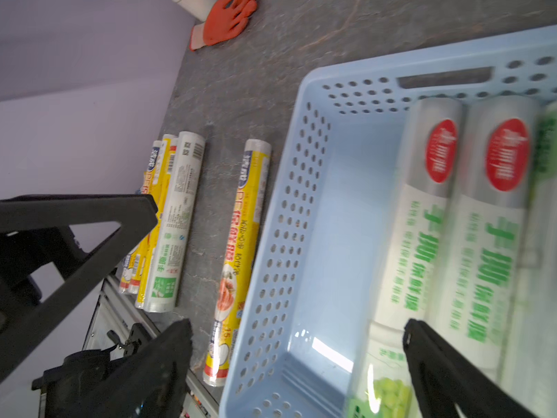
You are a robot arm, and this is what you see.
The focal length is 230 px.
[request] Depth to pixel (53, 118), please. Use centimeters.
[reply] 49.9 centimetres
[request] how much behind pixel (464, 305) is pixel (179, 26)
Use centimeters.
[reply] 43.4 centimetres
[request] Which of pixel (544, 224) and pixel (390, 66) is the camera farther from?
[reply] pixel (390, 66)
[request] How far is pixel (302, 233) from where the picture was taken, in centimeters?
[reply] 27.2 centimetres
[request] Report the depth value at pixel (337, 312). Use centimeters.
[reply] 25.6 centimetres
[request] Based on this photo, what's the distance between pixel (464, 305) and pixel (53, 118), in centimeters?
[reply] 71.4 centimetres
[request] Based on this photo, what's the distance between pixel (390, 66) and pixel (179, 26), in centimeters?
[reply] 61.2 centimetres
